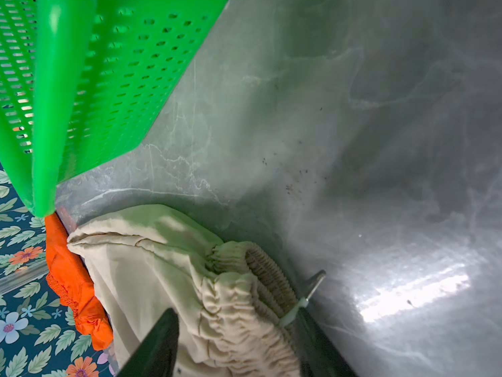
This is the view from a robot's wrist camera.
lateral and vertical end effector move to the green basket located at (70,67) - left: 4.8 cm, up: 8.8 cm
TCP to the green basket along tool axis - 1.5 cm
